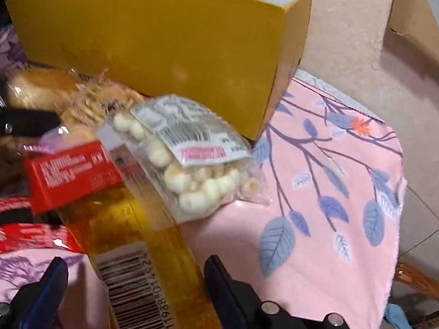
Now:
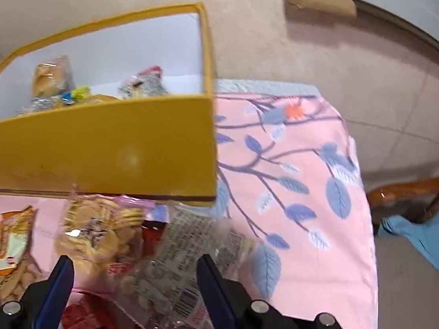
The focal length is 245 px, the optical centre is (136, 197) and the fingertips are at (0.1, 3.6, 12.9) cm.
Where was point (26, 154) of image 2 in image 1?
[89, 25]
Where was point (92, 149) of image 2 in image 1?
[151, 34]
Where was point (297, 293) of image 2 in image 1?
[299, 288]
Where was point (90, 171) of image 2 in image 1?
[137, 63]
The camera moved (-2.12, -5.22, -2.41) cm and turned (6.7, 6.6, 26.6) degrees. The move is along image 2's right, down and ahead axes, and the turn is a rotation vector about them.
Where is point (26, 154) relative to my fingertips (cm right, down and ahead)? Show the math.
In image 1: (89, 25)
Lens distortion: too large to triangulate
Estimated depth: about 20.0 cm
Right of the camera: about -9.8 cm
Down from the camera: about -3.9 cm
Offset = (right, down, depth) - fingertips = (-9.8, -3.9, 20.0) - (0.1, 3.6, 12.9) = (-9.9, -7.5, 7.1) cm
If I closed now, would that point be between the fingertips? no
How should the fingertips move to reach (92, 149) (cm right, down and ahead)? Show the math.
In image 1: (151, 34)
Lens distortion: too large to triangulate
Estimated depth: about 17.6 cm
Right of the camera: about -3.2 cm
Down from the camera: about -3.6 cm
Offset = (right, down, depth) - fingertips = (-3.2, -3.6, 17.6) - (0.1, 3.6, 12.9) = (-3.3, -7.2, 4.7) cm
If I closed now, would that point be between the fingertips? no
